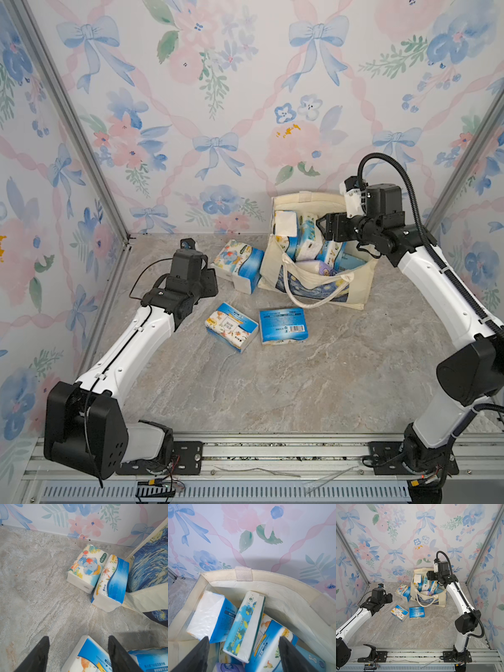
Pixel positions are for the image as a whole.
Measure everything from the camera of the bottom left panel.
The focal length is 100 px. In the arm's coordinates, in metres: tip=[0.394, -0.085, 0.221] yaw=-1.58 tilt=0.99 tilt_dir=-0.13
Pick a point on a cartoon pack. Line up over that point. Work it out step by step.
Cartoon pack: pixel (87, 656)
Going straight down, the gripper lands at: (65, 642)
Gap right in the image ≈ 0.041 m
Gap up in the image ≈ -0.025 m
Image right, in the arm's axes = (cos(yaw), sin(yaw)) = (cos(-1.58), sin(-1.58)) = (-0.009, -1.000)
Image up, in the arm's axes = (-sin(yaw), cos(yaw)) = (1.000, -0.009)
Move = gap right × image right + gap up × image up = 0.041 × (-0.009, -1.000) + (-0.025) × (1.000, -0.009) = (-0.025, -0.041) m
New position = tip + move = (0.394, -0.085) + (-0.025, -0.041) = (0.369, -0.126) m
Distance to move = √((-0.025)² + (-0.041)²) = 0.048 m
Lined up to begin with (within 0.02 m)? 0.048 ≥ 0.02, so no
